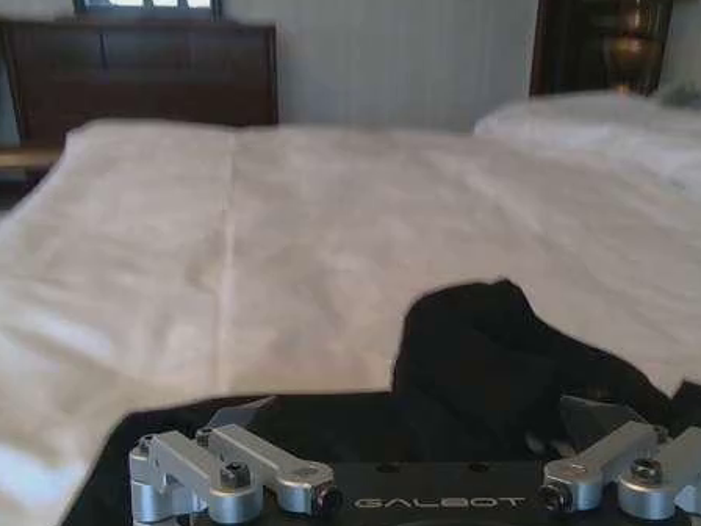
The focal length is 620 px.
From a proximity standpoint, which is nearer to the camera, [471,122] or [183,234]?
[183,234]

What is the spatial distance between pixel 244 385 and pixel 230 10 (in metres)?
3.182

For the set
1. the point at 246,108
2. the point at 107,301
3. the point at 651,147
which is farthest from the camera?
the point at 246,108

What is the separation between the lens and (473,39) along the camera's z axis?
11.597 ft

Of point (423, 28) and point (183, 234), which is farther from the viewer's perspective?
point (423, 28)

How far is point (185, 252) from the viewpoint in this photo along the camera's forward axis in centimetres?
66.5

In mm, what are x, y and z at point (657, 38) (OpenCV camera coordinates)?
(1295, -948, 2516)

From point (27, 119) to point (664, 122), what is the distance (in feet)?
8.569

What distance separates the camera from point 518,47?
360.4 centimetres

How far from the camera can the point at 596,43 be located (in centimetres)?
338.4

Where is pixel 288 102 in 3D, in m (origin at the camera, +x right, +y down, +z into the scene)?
(-0.340, -0.890, 3.451)

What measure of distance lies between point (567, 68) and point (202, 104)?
6.724ft

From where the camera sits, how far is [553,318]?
552 mm

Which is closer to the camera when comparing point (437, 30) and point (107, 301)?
point (107, 301)

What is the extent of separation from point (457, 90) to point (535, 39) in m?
0.534

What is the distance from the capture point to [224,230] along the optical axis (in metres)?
0.731

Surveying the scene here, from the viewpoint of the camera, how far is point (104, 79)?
2801 millimetres

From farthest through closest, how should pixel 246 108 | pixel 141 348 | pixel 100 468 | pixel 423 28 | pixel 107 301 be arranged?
pixel 423 28 > pixel 246 108 > pixel 107 301 > pixel 141 348 > pixel 100 468

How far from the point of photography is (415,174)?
3.445ft

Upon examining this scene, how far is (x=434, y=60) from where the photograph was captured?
3.532 metres

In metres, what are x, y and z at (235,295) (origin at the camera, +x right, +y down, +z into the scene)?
(-0.102, 0.029, 0.558)

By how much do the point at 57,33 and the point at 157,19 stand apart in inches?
16.47

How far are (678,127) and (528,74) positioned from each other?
2600 millimetres
